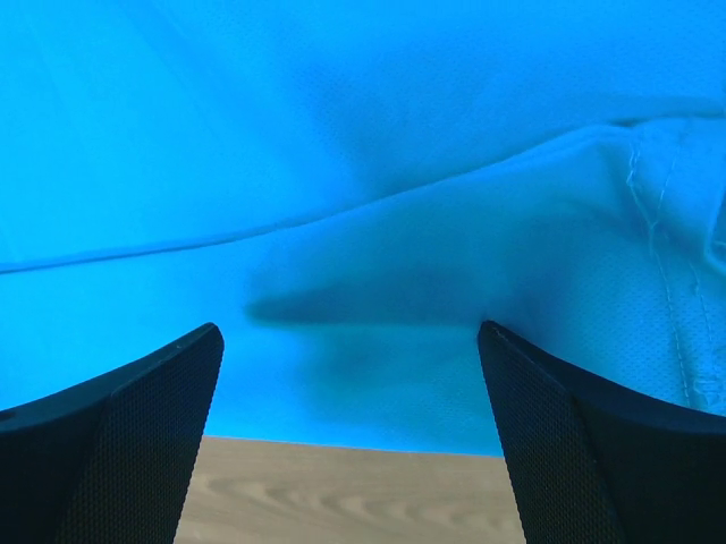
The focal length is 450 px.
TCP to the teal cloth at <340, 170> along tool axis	37 millimeters.
